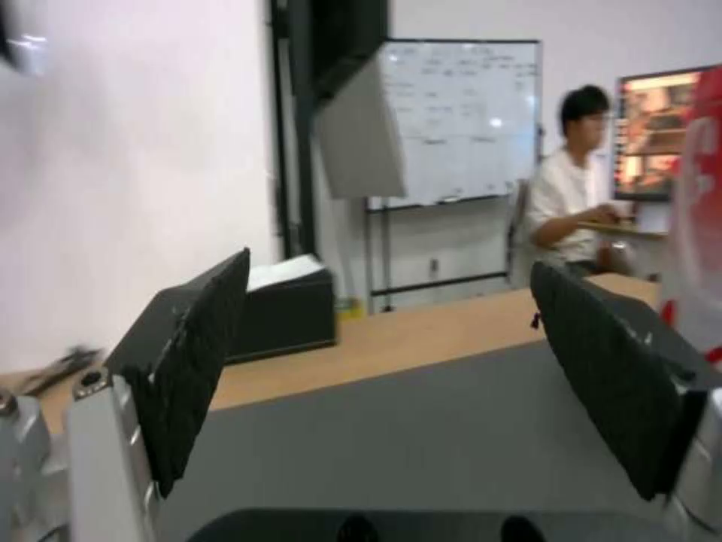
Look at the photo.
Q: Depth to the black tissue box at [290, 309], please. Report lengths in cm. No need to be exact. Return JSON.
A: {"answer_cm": 61}
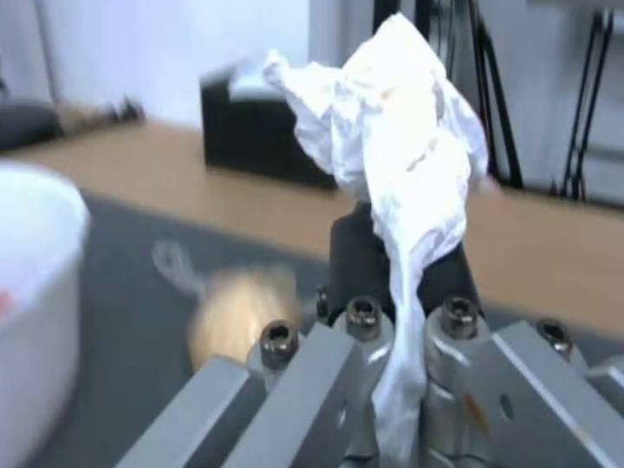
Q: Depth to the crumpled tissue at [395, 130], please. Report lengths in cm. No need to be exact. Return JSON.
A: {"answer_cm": 13}
